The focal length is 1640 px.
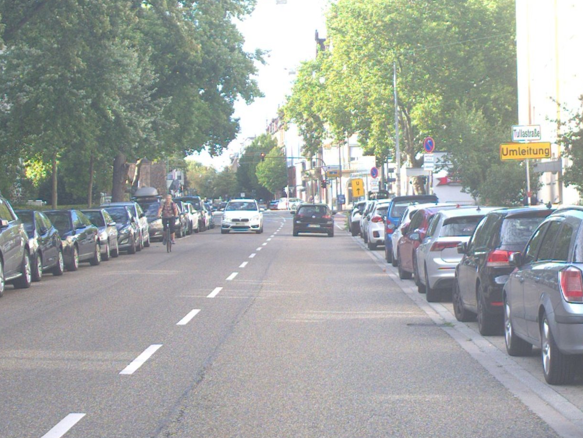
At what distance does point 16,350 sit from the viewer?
16.9 meters

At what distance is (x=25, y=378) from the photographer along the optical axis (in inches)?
563

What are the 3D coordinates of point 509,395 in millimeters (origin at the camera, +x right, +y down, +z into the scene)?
(1760, 1414, 13255)

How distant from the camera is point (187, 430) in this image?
438 inches

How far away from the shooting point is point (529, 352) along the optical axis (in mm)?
16256

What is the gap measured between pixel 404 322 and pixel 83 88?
1705 inches

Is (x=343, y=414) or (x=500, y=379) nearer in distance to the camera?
(x=343, y=414)

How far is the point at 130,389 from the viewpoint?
1353cm

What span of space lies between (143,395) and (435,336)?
704 cm

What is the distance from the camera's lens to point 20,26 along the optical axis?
148ft

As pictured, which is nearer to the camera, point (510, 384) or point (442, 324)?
point (510, 384)

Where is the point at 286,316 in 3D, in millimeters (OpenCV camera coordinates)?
(-71, 1328, 22648)

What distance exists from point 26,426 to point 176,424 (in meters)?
1.02

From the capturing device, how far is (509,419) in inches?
467

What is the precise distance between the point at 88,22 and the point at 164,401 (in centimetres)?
3360

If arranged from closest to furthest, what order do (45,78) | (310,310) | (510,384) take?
(510,384)
(310,310)
(45,78)

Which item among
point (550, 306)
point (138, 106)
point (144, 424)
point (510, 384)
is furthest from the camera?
point (138, 106)

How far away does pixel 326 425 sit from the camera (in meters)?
11.3

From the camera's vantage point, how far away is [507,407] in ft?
41.2

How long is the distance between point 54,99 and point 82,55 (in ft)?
38.3

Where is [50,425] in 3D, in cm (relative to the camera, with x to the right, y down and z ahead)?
(-164, 140, 1120)

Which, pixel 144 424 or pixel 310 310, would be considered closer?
pixel 144 424

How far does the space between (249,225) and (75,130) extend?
12.1m
